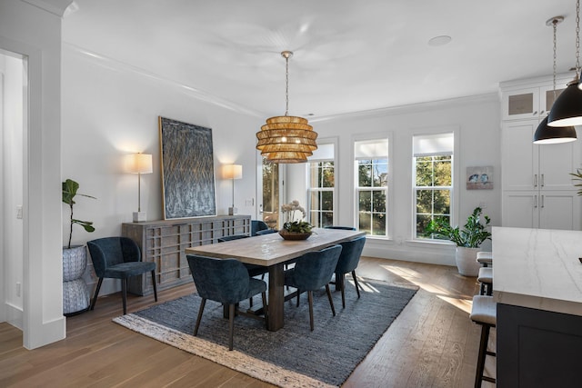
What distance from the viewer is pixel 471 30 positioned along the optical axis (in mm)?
3188

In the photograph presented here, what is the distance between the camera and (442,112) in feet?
18.9

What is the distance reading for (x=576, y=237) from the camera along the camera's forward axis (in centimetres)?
286

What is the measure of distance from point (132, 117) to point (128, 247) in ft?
5.68

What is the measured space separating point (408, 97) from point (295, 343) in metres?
4.44

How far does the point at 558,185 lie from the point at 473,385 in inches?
140

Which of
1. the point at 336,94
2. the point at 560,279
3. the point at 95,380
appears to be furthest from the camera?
the point at 336,94

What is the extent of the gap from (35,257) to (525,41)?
200 inches

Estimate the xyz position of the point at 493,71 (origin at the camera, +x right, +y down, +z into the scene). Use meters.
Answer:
(2.67, -1.62, 4.29)

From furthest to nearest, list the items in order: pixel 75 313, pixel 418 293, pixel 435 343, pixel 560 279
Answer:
pixel 418 293
pixel 75 313
pixel 435 343
pixel 560 279

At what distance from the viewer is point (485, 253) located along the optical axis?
3072 mm

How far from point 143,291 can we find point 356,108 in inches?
185

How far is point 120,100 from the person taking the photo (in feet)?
13.8

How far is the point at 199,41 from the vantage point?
3432 millimetres

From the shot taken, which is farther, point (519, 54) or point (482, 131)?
point (482, 131)

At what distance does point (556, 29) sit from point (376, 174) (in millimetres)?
3643

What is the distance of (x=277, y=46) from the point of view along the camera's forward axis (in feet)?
11.7

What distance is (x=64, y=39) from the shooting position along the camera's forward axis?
11.5 feet

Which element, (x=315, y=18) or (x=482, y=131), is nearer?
(x=315, y=18)

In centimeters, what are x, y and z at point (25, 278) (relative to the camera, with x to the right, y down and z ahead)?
(-215, 68, 262)

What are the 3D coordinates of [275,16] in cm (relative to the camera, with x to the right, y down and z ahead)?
(-15, -162, 297)

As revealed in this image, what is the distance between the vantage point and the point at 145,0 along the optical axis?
272cm
